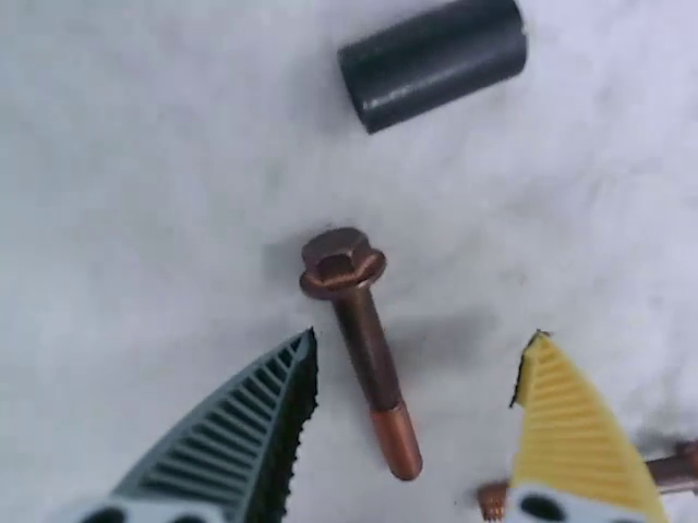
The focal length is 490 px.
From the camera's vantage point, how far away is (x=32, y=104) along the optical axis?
0.362 ft

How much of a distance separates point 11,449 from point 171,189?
0.086 metres

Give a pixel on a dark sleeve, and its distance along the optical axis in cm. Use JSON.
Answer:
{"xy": [433, 62], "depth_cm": 10.1}

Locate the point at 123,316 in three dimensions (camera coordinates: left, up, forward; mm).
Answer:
(58, -13, 126)

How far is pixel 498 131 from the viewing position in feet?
0.400

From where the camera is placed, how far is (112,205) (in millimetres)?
118

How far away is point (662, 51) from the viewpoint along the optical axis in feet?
0.389

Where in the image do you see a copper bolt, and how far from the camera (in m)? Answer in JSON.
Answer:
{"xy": [361, 342], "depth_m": 0.124}

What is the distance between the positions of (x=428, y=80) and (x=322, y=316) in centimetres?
6.4

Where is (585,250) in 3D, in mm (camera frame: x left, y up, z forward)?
(-63, 4, 133)

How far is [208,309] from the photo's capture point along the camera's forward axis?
0.419 feet

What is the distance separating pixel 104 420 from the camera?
0.134 metres

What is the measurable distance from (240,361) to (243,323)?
1.1 centimetres

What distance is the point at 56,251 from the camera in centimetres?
12.0

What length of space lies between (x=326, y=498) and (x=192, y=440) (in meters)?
0.072

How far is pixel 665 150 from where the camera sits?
12.6 centimetres
